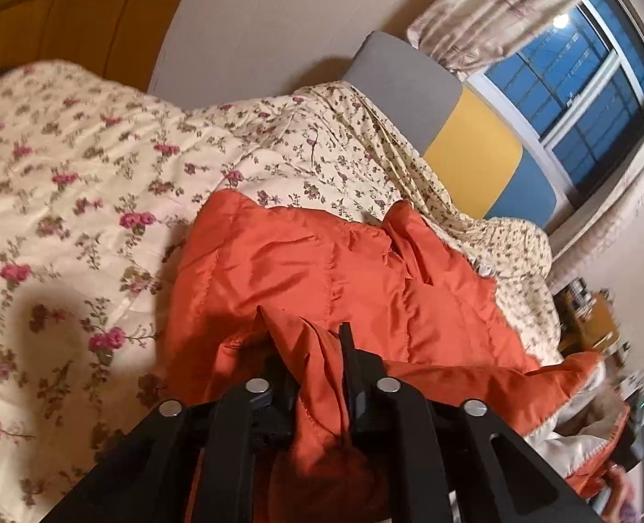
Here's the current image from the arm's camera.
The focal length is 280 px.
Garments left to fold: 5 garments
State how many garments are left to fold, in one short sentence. There are 5 garments left to fold.
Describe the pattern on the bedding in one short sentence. It has a pattern of small pink flowers and dark leaves on a cream background.
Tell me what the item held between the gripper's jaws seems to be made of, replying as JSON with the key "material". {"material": "fabric"}
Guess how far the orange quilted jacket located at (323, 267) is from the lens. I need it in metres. 0.19 m.
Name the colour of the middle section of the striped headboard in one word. Yellow
